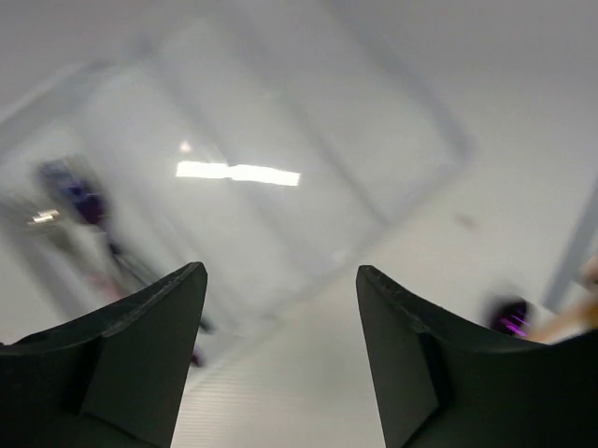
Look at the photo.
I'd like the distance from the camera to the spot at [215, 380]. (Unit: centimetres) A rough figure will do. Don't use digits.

thirty-three centimetres

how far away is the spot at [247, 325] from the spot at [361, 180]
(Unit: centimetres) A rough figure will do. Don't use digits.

seventeen centimetres

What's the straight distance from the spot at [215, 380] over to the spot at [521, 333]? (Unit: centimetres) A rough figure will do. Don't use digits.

twenty-eight centimetres

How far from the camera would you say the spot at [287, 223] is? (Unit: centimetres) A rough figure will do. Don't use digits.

thirty-three centimetres

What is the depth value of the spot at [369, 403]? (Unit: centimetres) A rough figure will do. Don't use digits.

thirty-four centimetres

